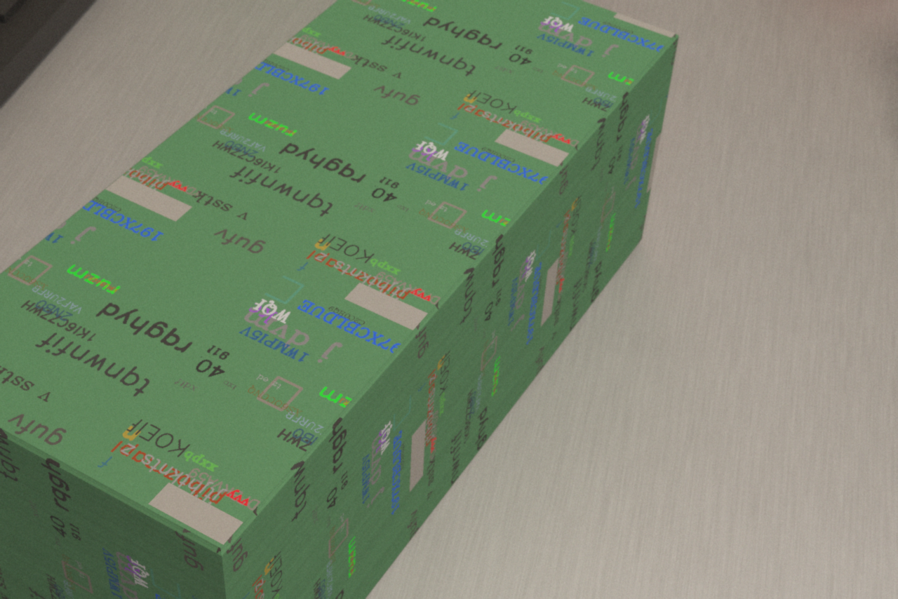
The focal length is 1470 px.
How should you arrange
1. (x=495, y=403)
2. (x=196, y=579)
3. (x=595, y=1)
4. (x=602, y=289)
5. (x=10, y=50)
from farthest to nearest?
1. (x=595, y=1)
2. (x=10, y=50)
3. (x=602, y=289)
4. (x=495, y=403)
5. (x=196, y=579)

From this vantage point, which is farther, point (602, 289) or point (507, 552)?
point (602, 289)

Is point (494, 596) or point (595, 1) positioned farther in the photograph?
point (595, 1)

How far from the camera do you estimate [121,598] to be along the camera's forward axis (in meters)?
0.277

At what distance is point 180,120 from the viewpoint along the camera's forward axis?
44.0 cm

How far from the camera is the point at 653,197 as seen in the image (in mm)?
425

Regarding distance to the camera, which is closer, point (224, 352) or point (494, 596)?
point (224, 352)

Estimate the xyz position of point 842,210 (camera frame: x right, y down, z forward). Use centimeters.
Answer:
(11.3, -2.6, 42.4)

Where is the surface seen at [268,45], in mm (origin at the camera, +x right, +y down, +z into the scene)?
(-58, -81, 470)

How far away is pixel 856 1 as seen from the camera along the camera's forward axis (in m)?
0.505

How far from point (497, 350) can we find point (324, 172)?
5.7cm

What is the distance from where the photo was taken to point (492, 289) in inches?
12.37

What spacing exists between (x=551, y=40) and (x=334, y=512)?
136 millimetres

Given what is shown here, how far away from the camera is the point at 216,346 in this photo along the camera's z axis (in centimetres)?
27.9

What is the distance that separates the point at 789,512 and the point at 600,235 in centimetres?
8.2

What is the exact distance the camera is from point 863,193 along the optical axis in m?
0.430

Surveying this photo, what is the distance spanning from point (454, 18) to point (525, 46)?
0.020 meters

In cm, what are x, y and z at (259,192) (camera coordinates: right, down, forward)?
(-4.0, -2.3, 31.2)

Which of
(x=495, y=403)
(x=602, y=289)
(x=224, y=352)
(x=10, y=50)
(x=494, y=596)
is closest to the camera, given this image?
(x=224, y=352)

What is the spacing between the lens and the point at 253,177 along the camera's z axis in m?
0.315

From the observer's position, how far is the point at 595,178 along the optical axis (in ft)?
1.143

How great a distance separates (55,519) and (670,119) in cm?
24.8

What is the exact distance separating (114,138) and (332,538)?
7.41 inches
